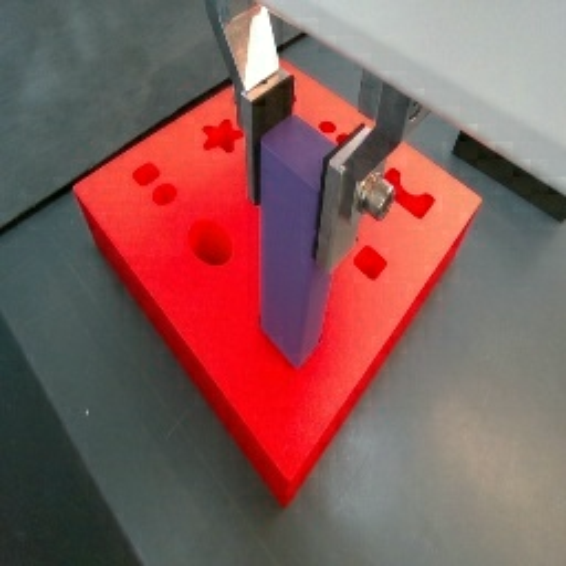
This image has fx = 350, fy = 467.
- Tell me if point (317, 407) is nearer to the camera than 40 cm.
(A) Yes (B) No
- A
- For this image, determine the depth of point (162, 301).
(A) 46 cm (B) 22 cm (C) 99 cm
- B
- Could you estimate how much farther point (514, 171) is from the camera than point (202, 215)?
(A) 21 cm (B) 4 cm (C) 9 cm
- C
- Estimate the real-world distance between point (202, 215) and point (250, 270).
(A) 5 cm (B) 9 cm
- A
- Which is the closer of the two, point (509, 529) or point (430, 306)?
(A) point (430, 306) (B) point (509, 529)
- B
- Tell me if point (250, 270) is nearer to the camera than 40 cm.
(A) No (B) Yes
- B
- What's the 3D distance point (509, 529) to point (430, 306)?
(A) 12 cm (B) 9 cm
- A
